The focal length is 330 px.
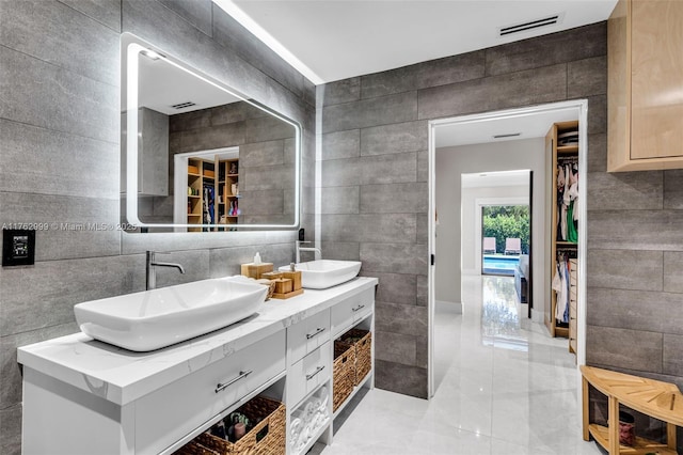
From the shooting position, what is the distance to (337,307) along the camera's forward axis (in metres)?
2.11

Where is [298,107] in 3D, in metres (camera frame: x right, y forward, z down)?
(-0.35, 2.72, -0.98)

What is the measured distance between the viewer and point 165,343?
1.09m

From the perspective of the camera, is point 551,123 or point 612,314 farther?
point 551,123

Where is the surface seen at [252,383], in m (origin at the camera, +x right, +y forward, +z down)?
(-0.37, 1.38, 0.65)

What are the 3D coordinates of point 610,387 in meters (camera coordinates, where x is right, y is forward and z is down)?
(1.49, 1.84, 0.88)

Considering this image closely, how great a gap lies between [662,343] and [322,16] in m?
2.79

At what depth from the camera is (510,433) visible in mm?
2146

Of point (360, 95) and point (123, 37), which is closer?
point (123, 37)

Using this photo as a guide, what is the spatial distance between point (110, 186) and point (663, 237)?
289 cm

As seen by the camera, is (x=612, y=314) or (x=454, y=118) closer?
(x=612, y=314)

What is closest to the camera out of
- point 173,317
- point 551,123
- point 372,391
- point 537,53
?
point 173,317

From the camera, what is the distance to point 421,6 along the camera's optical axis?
196cm

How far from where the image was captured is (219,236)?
196 centimetres

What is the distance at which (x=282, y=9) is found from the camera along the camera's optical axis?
1969mm

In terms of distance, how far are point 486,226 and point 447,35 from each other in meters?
8.21

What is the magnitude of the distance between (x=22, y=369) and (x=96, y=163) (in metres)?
0.78

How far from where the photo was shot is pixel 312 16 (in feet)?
6.72

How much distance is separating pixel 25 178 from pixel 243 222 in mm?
1080

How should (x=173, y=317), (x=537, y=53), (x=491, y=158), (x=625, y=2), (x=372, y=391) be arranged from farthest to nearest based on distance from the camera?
(x=491, y=158) > (x=372, y=391) > (x=537, y=53) > (x=625, y=2) > (x=173, y=317)

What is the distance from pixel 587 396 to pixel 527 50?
228 cm

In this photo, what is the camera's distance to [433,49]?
7.85 ft

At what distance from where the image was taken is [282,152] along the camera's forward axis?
2506 mm
